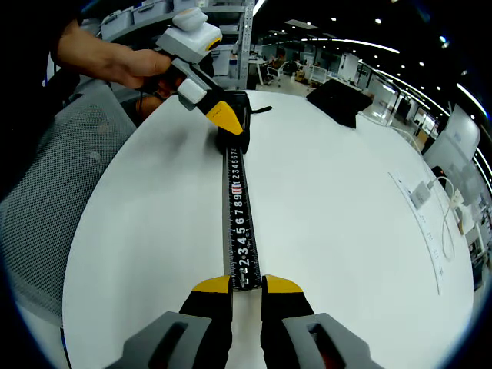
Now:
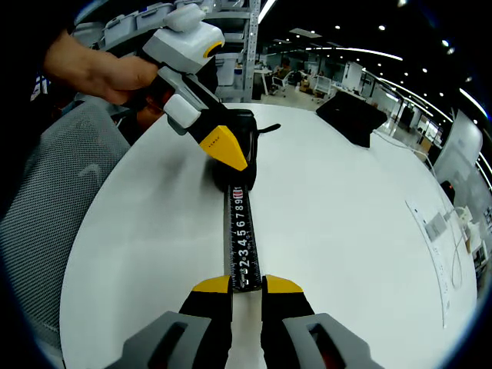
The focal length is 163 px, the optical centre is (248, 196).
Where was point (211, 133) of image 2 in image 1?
[214, 106]
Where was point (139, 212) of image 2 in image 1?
[150, 173]
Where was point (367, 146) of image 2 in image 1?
[354, 127]
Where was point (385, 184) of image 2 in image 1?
[369, 157]
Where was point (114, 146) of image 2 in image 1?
[121, 128]
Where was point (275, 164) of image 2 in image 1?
[266, 136]
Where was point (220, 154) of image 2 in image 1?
[221, 122]
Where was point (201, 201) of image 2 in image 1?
[204, 161]
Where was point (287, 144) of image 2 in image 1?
[277, 121]
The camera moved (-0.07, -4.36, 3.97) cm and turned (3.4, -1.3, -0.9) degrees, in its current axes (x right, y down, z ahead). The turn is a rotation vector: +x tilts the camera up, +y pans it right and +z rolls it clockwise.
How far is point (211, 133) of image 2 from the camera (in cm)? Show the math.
Match in image 1: (214, 106)
Lens distortion: too large to triangulate
Estimated depth ≈ 14.1 cm
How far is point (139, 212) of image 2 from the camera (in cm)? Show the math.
Match in image 1: (150, 173)
Lens distortion: too large to triangulate
Estimated depth ≈ 17.1 cm
